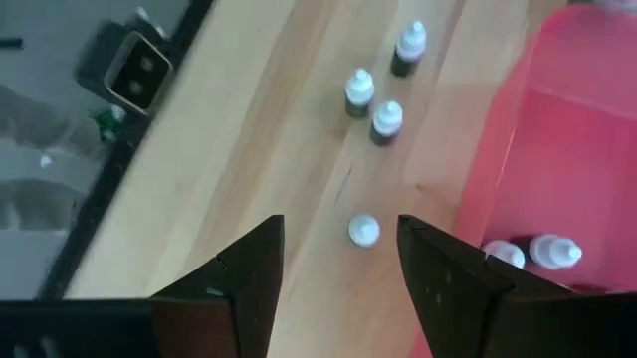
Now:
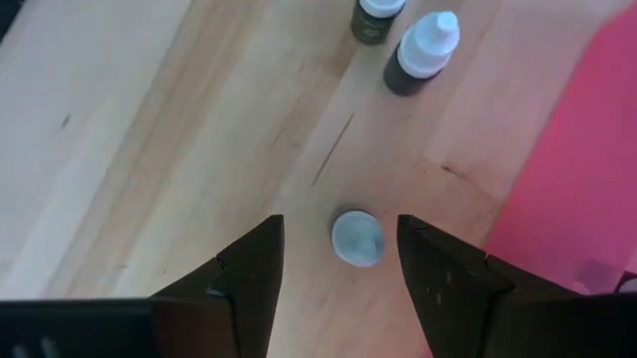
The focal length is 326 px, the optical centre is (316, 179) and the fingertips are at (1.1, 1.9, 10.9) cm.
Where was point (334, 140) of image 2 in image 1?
[345, 176]
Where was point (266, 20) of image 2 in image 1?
[294, 112]
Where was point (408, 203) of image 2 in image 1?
[397, 210]
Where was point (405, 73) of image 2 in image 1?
[379, 134]
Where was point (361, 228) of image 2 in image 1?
[366, 223]
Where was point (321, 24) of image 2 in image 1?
[328, 111]
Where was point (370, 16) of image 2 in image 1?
[354, 105]
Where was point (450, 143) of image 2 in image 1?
[418, 171]
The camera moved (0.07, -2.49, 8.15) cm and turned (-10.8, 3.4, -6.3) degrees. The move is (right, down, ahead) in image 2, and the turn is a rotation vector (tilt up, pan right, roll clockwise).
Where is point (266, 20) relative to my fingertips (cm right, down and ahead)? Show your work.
Same point in image 1: (294, 112)
Lens distortion: small
Without the rotation = (294, 112) rotated by (10.8, -3.4, 6.3) degrees = (284, 41)
Disparity in y = 41 - 20 = 21 px
Pixels from centre = 41 - 179 = -138 px
Depth = (focal length * move down - pixels from centre * move ahead) / disparity = (326 * (-2.49) - (-138) * 8.15) / 21 = (-811.74 - (-1124.7)) / 21 = 312.96 / 21 = 14.9 cm
Right of the camera = (x - centre x) * depth / focal length = (266 - 316) * 14.9 / 326 = -2.3 cm
Down from the camera = (y - centre y) * depth / focal length = (20 - 179) * 14.9 / 326 = -7.3 cm
From the fingertips = (right, down, depth) - fingertips = (-2.3, -7.3, 14.9) - (1.1, 1.9, 10.9) = (-3.4, -9.2, 4.0) cm
Between the fingers? no
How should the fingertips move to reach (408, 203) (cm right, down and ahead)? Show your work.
Same point in image 1: (397, 210)
Lens distortion: small
Without the rotation = (397, 210) rotated by (10.8, -3.4, 6.3) degrees = (376, 156)
Disparity in y = 156 - 203 = -47 px
Pixels from centre = 156 - 179 = -23 px
Depth = (focal length * move down - pixels from centre * move ahead) / disparity = (326 * (-2.49) - (-23) * 8.15) / (-47) = (-811.74 - (-187.45)) / (-47) = -624.29 / (-47) = 13.3 cm
Right of the camera = (x - centre x) * depth / focal length = (408 - 316) * 13.3 / 326 = 3.8 cm
Down from the camera = (y - centre y) * depth / focal length = (203 - 179) * 13.3 / 326 = 1.0 cm
From the fingertips = (right, down, depth) - fingertips = (3.8, 1.0, 13.3) - (1.1, 1.9, 10.9) = (2.7, -0.9, 2.4) cm
Between the fingers? no
